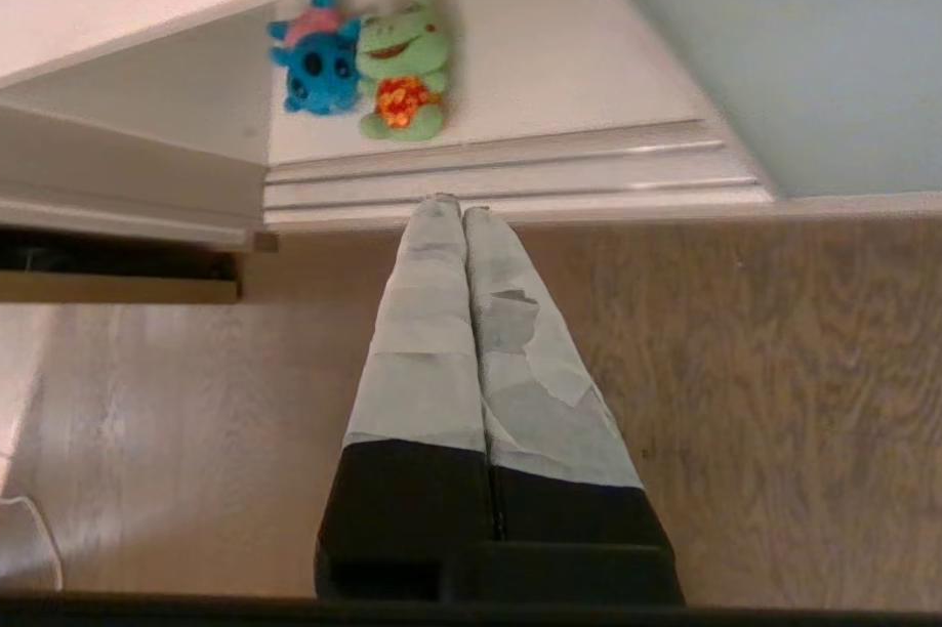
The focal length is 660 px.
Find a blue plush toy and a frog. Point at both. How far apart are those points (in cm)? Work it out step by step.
Blue plush toy: at (314, 51), depth: about 92.9 cm
Frog: at (405, 44), depth: about 85.3 cm
Difference in the image plane: about 12.9 cm
Depth difference = 92.9 - 85.3 = 7.6 cm
Total distance = sqrt(difference in the image plane^2 + depth difference^2) = sqrt(12.9^2 + 7.6^2) = 15.0 cm
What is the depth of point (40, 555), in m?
1.570
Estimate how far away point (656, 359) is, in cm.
81.3
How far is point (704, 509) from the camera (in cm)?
77.3
